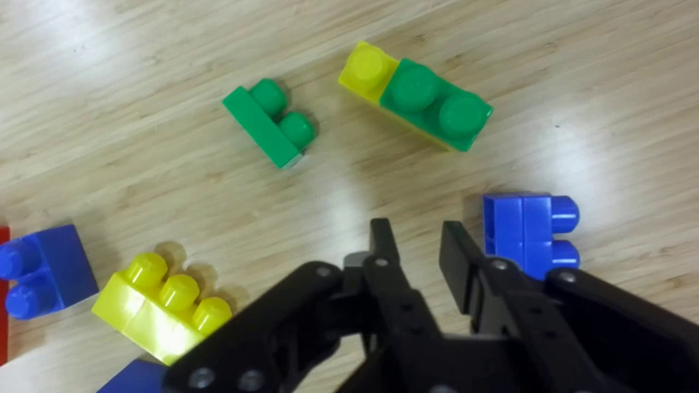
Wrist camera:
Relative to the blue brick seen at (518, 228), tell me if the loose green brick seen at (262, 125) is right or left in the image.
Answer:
Left
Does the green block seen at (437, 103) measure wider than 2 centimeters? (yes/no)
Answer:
Yes
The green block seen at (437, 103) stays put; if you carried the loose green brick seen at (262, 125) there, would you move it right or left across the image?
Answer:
Right
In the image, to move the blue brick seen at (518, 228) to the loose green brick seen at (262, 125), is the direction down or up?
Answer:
Up
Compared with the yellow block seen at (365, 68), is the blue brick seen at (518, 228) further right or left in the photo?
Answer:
Right
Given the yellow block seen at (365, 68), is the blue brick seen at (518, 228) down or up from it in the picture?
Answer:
Down
